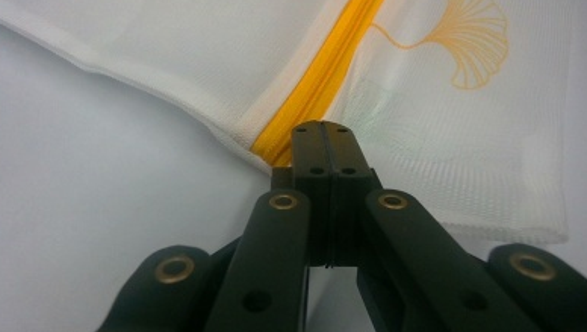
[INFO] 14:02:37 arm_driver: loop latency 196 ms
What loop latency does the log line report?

196 ms

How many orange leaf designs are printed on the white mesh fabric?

There is one orange leaf design.

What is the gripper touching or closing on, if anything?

the edge of the white mesh bag

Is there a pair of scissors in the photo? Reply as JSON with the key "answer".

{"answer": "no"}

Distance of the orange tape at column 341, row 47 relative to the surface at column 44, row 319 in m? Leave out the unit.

0.134

